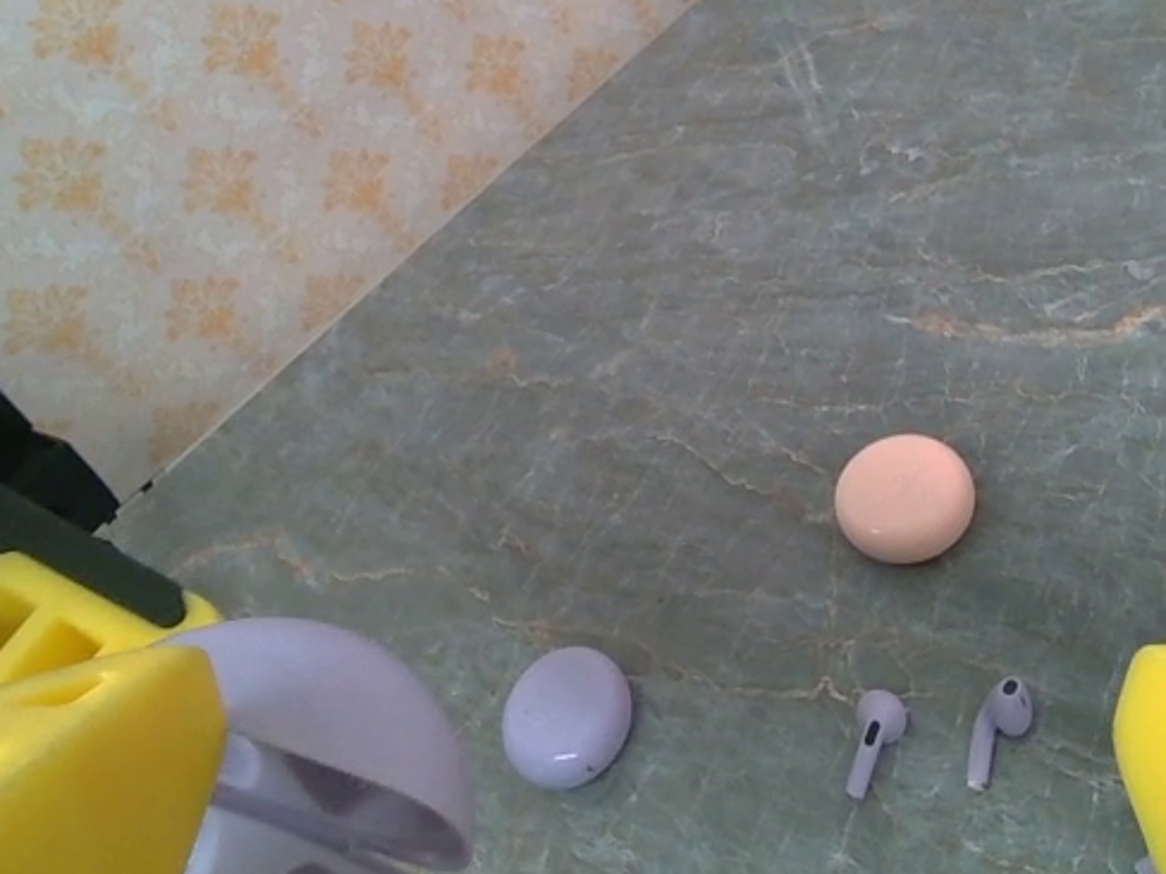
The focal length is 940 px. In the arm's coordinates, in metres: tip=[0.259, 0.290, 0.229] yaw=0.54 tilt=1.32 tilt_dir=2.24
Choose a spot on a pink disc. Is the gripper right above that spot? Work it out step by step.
Pink disc: pixel (904, 495)
Where the gripper would land: below the image
Offset right in the image ≈ 0.001 m
Offset up in the image ≈ 0.160 m
Image right, in the arm's axes = (cos(yaw), sin(yaw)) = (cos(0.54), sin(0.54)) = (0.858, 0.514)
Image up, in the arm's axes = (-sin(yaw), cos(yaw)) = (-0.514, 0.858)
Move = offset right · image right + offset up · image up = 0.001 · (0.858, 0.514) + 0.160 · (-0.514, 0.858) = (-0.081, 0.138) m
Target = tip + move = (0.259, 0.290) + (-0.081, 0.138) = (0.178, 0.428) m
Distance to move = √((-0.081)² + 0.138²) = 0.160 m
Lined up (within 0.02 m)? 0.160 ≥ 0.02, so no
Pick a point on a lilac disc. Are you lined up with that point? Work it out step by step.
Lilac disc: pixel (569, 715)
Where the gripper would land: below the image
Offset right in the image ≈ -0.128 m
Offset up in the image ≈ 0.109 m
Image right, in the arm's axes = (cos(yaw), sin(yaw)) = (cos(0.54), sin(0.54)) = (0.858, 0.514)
Image up, in the arm's axes = (-sin(yaw), cos(yaw)) = (-0.514, 0.858)
Move = offset right · image right + offset up · image up = -0.128 · (0.858, 0.514) + 0.109 · (-0.514, 0.858) = (-0.166, 0.028) m
Target = tip + move = (0.259, 0.290) + (-0.166, 0.028) = (0.093, 0.318) m
Distance to move = √((-0.166)² + 0.028²) = 0.168 m
Lined up (within 0.02 m)? 0.168 ≥ 0.02, so no
